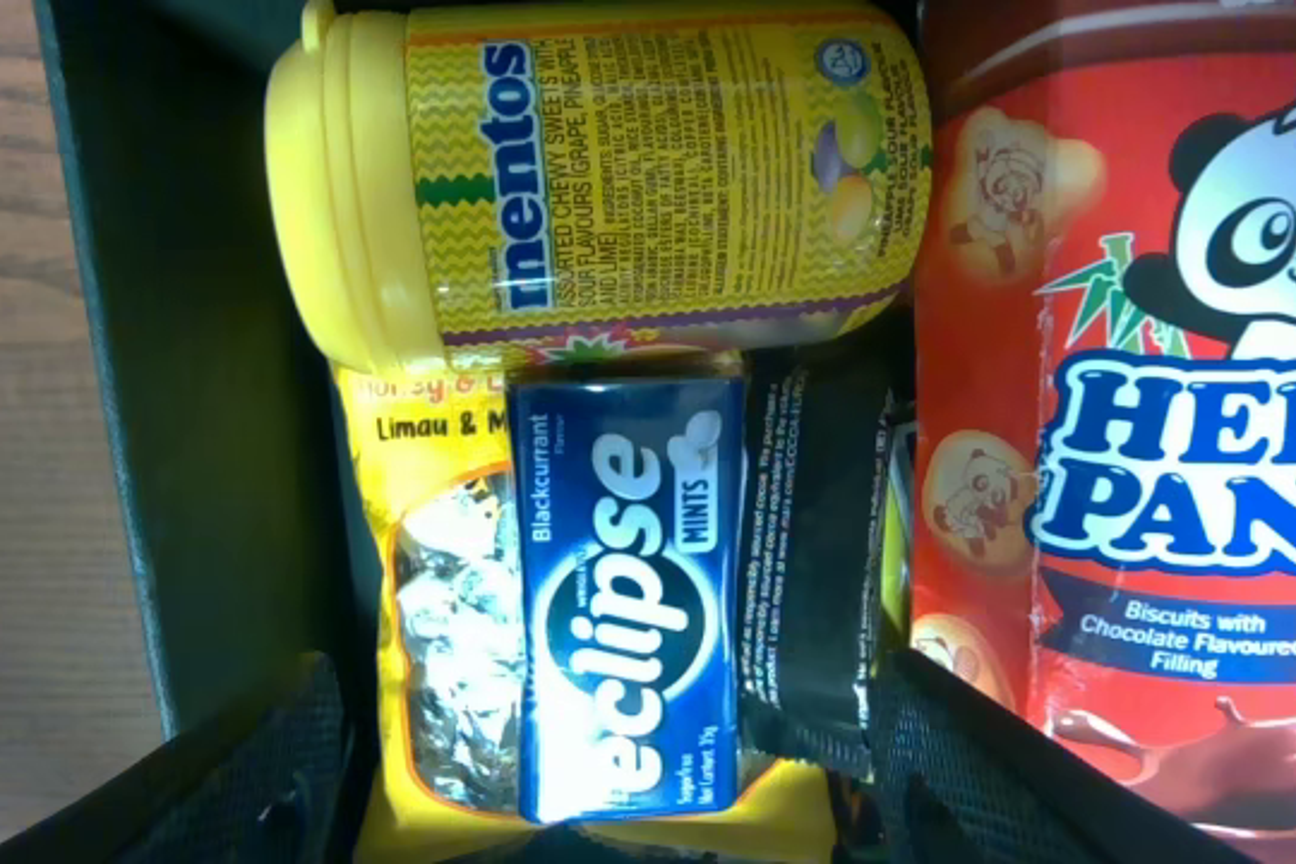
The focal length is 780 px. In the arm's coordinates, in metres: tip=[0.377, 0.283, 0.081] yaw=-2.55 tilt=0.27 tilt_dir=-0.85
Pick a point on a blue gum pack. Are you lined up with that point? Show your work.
Blue gum pack: pixel (632, 442)
Going straight down, the gripper lands at: (602, 606)
Error right in the image ≈ 0.005 m
Error up in the image ≈ 0.027 m
Image right, in the arm's axes = (cos(yaw), sin(yaw)) = (cos(-2.55), sin(-2.55)) = (-0.830, -0.558)
Image up, in the arm's axes = (-sin(yaw), cos(yaw)) = (0.558, -0.830)
Move = error right × image right + error up × image up = 0.005 × (-0.830, -0.558) + 0.027 × (0.558, -0.830) = (0.011, -0.025) m
Goal = tip + move = (0.377, 0.283) + (0.011, -0.025) = (0.388, 0.258) m
Length of the move = √(0.011² + (-0.025)²) = 0.027 m
Lined up (within 0.02 m)? 0.027 ≥ 0.02, so no
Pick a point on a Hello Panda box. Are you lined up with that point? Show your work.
Hello Panda box: pixel (1143, 553)
Going straight down, the gripper lands at: (602, 606)
Error right in the image ≈ 0.071 m
Error up in the image ≈ 0.017 m
Image right, in the arm's axes = (cos(yaw), sin(yaw)) = (cos(-2.55), sin(-2.55)) = (-0.830, -0.558)
Image up, in the arm's axes = (-sin(yaw), cos(yaw)) = (0.558, -0.830)
Move = error right × image right + error up × image up = 0.071 × (-0.830, -0.558) + 0.017 × (0.558, -0.830) = (-0.049, -0.054) m
Goal = tip + move = (0.377, 0.283) + (-0.049, -0.054) = (0.328, 0.229) m
Length of the move = √((-0.049)² + (-0.054)²) = 0.073 m
Lined up (within 0.02 m)? 0.073 ≥ 0.02, so no
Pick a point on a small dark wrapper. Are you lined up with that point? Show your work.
Small dark wrapper: pixel (824, 387)
Going straight down, the gripper lands at: (602, 606)
Error right in the image ≈ 0.037 m
Error up in the image ≈ 0.035 m
Image right, in the arm's axes = (cos(yaw), sin(yaw)) = (cos(-2.55), sin(-2.55)) = (-0.830, -0.558)
Image up, in the arm's axes = (-sin(yaw), cos(yaw)) = (0.558, -0.830)
Move = error right × image right + error up × image up = 0.037 × (-0.830, -0.558) + 0.035 × (0.558, -0.830) = (-0.011, -0.050) m
Goal = tip + move = (0.377, 0.283) + (-0.011, -0.050) = (0.366, 0.233) m
Length of the move = √((-0.011)² + (-0.050)²) = 0.051 m
Lined up (within 0.02 m)? 0.051 ≥ 0.02, so no
